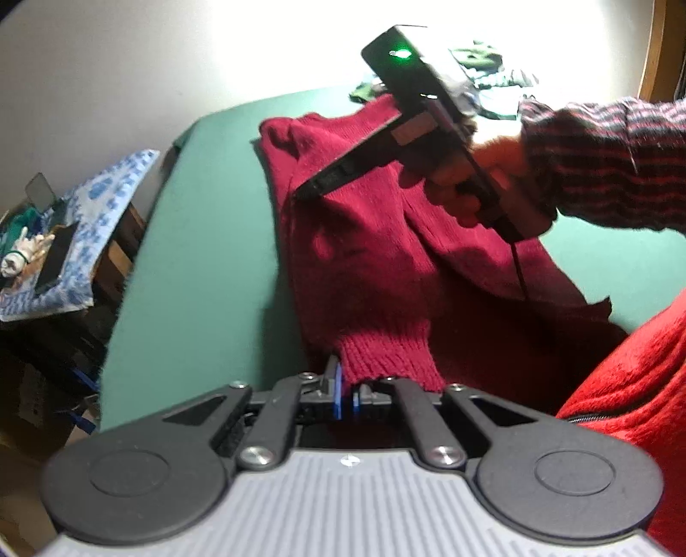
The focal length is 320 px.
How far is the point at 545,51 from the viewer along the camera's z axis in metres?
0.673

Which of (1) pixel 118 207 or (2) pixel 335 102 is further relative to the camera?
(2) pixel 335 102

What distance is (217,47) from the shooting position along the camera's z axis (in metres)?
0.538

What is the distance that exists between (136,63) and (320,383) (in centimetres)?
84.1

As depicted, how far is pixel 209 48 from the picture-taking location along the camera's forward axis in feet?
1.746

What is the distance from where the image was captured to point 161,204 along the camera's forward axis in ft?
1.365

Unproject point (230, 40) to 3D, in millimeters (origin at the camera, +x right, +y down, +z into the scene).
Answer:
(-288, -566, 534)

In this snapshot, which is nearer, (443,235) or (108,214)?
(443,235)

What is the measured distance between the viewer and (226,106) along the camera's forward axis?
0.658 meters

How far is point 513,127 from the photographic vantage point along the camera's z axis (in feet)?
0.683

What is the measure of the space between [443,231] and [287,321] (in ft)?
0.573

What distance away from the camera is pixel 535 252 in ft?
0.949

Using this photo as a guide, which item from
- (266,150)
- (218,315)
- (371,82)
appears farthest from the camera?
(371,82)

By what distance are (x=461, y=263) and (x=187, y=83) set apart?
2.440 feet

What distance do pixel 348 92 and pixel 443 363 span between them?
0.655 meters

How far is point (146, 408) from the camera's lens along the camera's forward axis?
224mm

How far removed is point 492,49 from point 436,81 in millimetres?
523

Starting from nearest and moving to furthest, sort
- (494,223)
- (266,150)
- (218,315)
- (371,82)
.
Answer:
(494,223) < (218,315) < (266,150) < (371,82)

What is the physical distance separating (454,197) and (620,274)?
9.42 inches

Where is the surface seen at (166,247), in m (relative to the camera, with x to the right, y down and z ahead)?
(-0.238, -0.047, 0.352)

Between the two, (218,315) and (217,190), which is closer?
(218,315)

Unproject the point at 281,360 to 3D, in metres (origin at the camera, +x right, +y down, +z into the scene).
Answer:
(-0.060, 0.062, 0.251)

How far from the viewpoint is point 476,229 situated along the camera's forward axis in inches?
12.27
